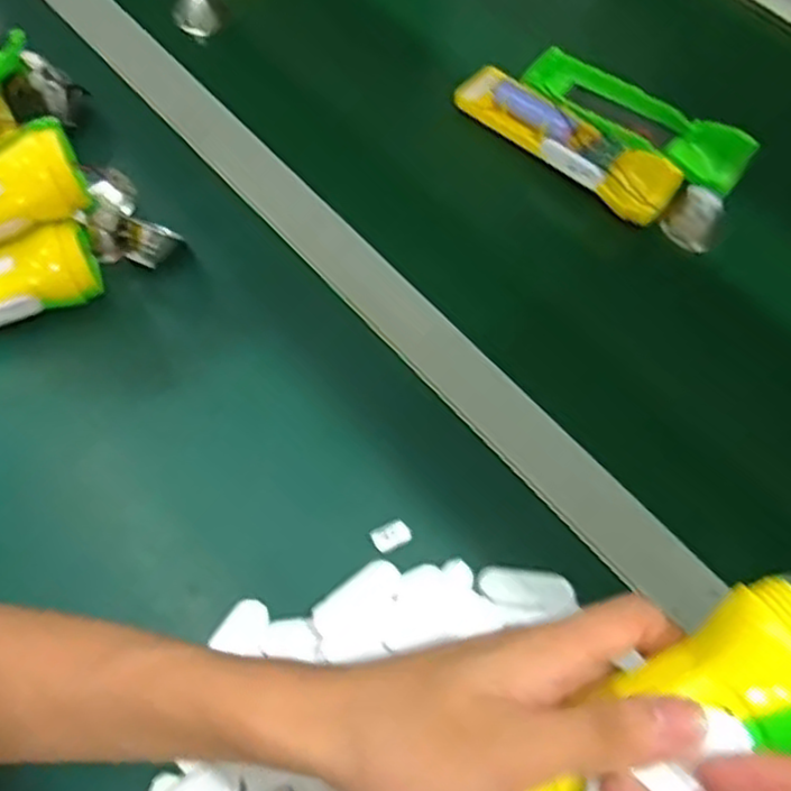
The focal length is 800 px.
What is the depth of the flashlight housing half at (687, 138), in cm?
57.0
